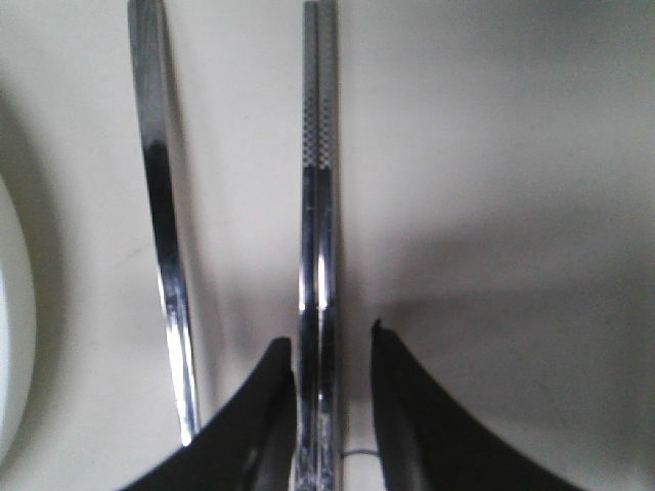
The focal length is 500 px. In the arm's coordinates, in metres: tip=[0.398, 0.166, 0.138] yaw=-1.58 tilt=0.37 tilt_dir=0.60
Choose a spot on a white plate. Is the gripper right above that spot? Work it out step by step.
White plate: pixel (16, 288)
Where the gripper would land: (351, 348)
Gap right in the image ~ -0.087 m
Gap up in the image ~ 0.017 m
Image right, in the arm's axes = (cos(yaw), sin(yaw)) = (cos(-1.58), sin(-1.58)) = (-0.009, -1.000)
Image up, in the arm's axes = (-sin(yaw), cos(yaw)) = (1.000, -0.009)
Move = gap right * image right + gap up * image up = -0.087 * (-0.009, -1.000) + 0.017 * (1.000, -0.009) = (0.018, 0.087) m
Goal = tip + move = (0.398, 0.166) + (0.018, 0.087) = (0.416, 0.253) m
Distance to move = sqrt(0.018**2 + 0.087**2) = 0.089 m
Lined up (within 0.02 m)? 0.089 >= 0.02, so no
